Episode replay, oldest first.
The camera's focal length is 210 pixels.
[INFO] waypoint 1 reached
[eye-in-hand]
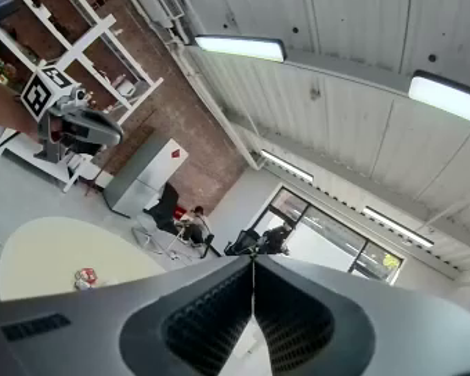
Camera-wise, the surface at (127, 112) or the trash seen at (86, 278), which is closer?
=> I'd say the trash seen at (86, 278).
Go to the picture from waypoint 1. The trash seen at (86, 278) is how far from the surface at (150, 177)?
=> Around 294 cm.
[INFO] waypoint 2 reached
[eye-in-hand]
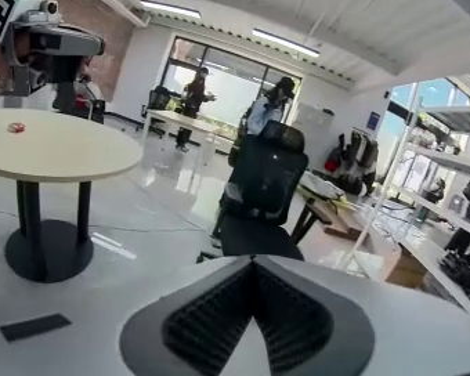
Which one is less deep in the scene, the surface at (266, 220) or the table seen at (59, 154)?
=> Should be the table seen at (59, 154).
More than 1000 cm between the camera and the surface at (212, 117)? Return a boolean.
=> False
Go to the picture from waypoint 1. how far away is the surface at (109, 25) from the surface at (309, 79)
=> Just about 247 cm.
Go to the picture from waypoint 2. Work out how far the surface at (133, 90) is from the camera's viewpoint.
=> Depth: 516 cm.
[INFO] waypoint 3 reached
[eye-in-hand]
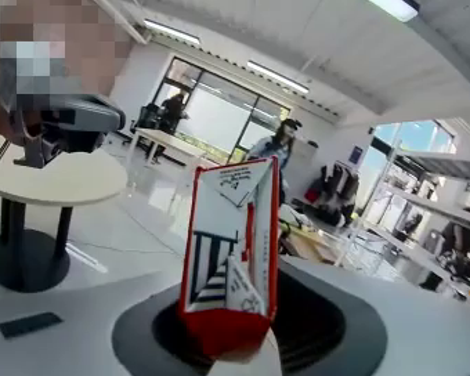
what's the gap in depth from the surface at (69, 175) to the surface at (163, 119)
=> Just about 417 cm.
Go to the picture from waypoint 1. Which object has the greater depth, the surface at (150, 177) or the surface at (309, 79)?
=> The surface at (150, 177), by depth.
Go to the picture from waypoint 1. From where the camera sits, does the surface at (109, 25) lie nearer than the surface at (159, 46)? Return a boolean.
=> True
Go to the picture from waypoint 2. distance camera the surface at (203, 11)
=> Its depth is about 349 cm.
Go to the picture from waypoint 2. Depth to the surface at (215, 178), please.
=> Roughly 368 cm from the viewpoint.
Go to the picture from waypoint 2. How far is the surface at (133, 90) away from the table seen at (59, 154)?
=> 547 cm
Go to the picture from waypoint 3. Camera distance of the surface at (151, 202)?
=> Approximately 297 cm.
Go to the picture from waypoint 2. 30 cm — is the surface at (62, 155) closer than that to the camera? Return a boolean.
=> False
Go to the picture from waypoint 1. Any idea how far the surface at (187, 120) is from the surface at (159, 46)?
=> Just about 158 cm.
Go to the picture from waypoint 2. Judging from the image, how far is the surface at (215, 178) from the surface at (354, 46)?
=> Roughly 341 cm.
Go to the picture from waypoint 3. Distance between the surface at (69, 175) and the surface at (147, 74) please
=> I get 539 cm.
